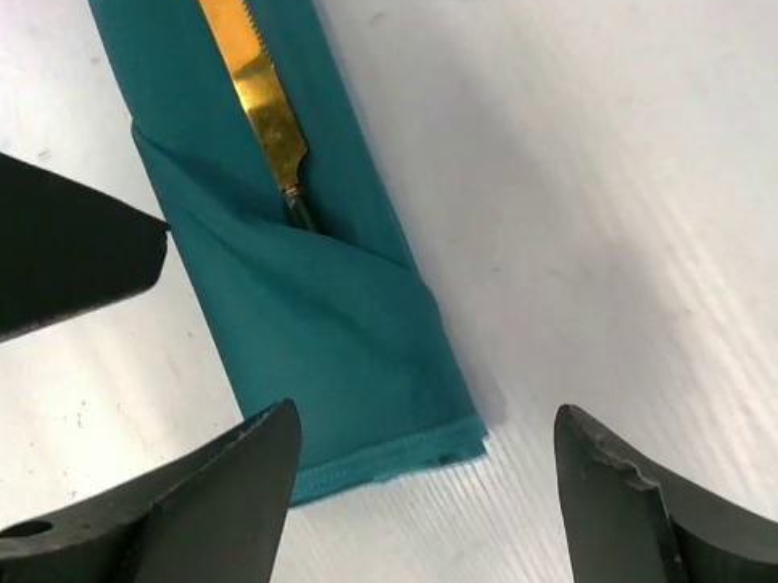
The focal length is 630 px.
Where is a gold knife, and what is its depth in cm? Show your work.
Position in the image: (242, 44)
Endpoints: (239, 96), (279, 79)
Apparent size = sqrt((279 - 239)**2 + (96 - 79)**2) = 43 px
True size ~ 1.6 cm
Depth = focal length * true size / apparent size = 630 * 1.6 / 43 = 23.4 cm
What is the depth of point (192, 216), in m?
0.226
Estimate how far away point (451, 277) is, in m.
0.225
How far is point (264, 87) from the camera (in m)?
0.220
